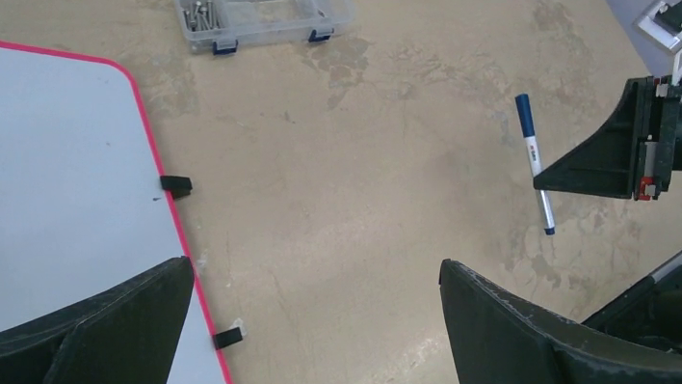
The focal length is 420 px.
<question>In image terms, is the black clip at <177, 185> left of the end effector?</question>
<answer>Yes.</answer>
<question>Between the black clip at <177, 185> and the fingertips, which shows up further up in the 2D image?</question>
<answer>The black clip at <177, 185>.</answer>
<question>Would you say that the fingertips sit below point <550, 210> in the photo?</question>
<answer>Yes.</answer>
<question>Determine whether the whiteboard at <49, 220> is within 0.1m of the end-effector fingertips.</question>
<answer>No.</answer>
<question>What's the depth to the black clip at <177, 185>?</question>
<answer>0.387m.</answer>
